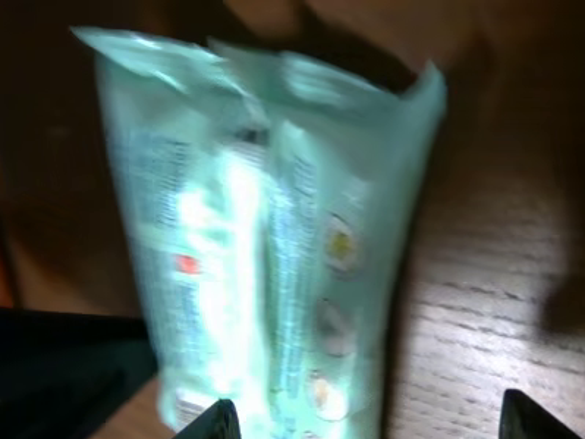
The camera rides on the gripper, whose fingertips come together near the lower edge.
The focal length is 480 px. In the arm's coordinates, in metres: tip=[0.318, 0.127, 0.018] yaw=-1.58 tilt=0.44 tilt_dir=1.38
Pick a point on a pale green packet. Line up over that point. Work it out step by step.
Pale green packet: at (270, 153)
Going straight down, the gripper lands at: (413, 356)
Error right in the picture ≈ -0.023 m
Error up in the picture ≈ 0.053 m
Picture right, in the arm's axes = (cos(yaw), sin(yaw)) = (cos(-1.58), sin(-1.58)) = (-0.009, -1.000)
Picture up, in the arm's axes = (-sin(yaw), cos(yaw)) = (1.000, -0.009)
Move = error right × picture right + error up × picture up = -0.023 × (-0.009, -1.000) + 0.053 × (1.000, -0.009) = (0.053, 0.023) m
Goal = tip + move = (0.318, 0.127) + (0.053, 0.023) = (0.371, 0.150) m
Length of the move = √(0.053² + 0.023²) = 0.058 m
Already lined up (within 0.02 m)? 0.058 ≥ 0.02, so no
